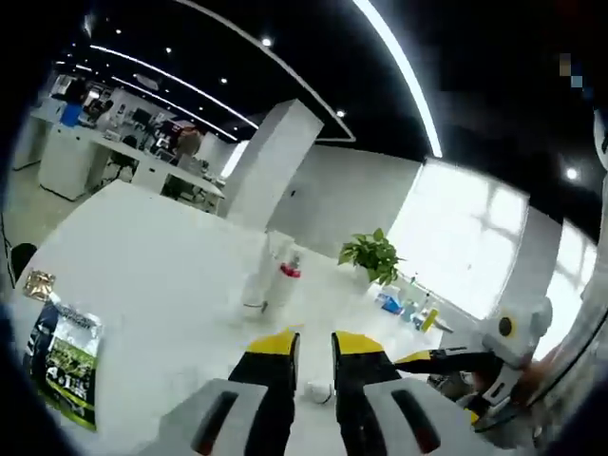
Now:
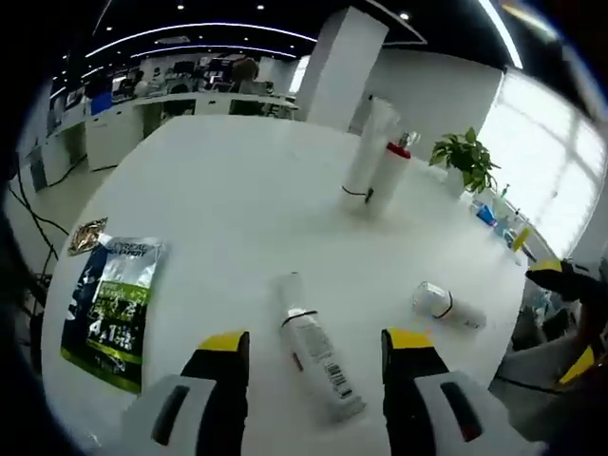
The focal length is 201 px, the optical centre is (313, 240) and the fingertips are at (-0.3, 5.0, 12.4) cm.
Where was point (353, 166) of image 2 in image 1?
[250, 283]
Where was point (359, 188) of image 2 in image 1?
[256, 301]
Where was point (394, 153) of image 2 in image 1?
[285, 274]
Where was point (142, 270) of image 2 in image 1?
[88, 341]
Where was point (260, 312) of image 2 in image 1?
[179, 391]
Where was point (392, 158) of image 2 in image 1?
[283, 278]
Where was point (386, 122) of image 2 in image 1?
[279, 246]
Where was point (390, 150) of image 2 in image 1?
[282, 271]
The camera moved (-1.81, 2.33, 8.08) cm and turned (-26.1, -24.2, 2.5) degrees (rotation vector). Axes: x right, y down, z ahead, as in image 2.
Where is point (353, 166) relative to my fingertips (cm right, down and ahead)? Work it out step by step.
In image 1: (250, 283)
Lens distortion: too large to triangulate
Depth ≈ 28.1 cm
Right of the camera ≈ 6.1 cm
Down from the camera ≈ -10.9 cm
From the fingertips = (right, down, depth) - fingertips = (6.1, -10.9, 28.1) - (-0.3, 5.0, 12.4) = (6.4, -15.9, 15.7) cm
Would the fingertips close on that exact spot? no
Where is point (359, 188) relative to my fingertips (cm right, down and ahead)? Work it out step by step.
In image 1: (256, 301)
Lens distortion: too large to triangulate
Depth ≈ 30.1 cm
Right of the camera ≈ 7.3 cm
Down from the camera ≈ -8.0 cm
From the fingertips = (right, down, depth) - fingertips = (7.3, -8.0, 30.1) - (-0.3, 5.0, 12.4) = (7.6, -13.0, 17.7) cm
Would the fingertips close on that exact spot? no
